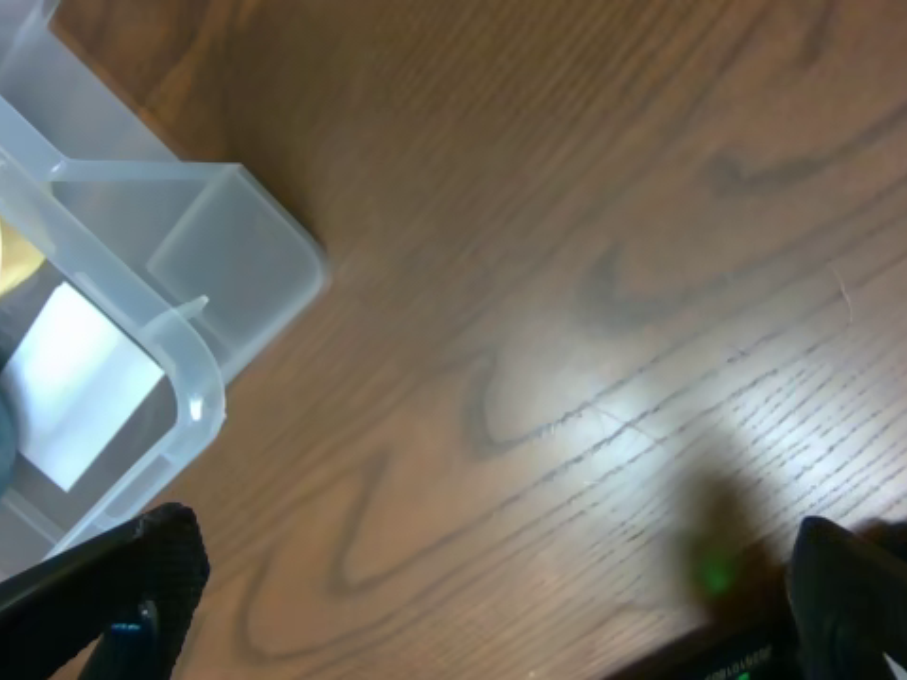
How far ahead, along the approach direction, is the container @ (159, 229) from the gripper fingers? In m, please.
0.219
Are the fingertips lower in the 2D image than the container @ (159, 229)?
yes
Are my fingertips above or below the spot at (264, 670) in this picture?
above
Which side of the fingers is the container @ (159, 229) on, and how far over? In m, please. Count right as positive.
-0.161
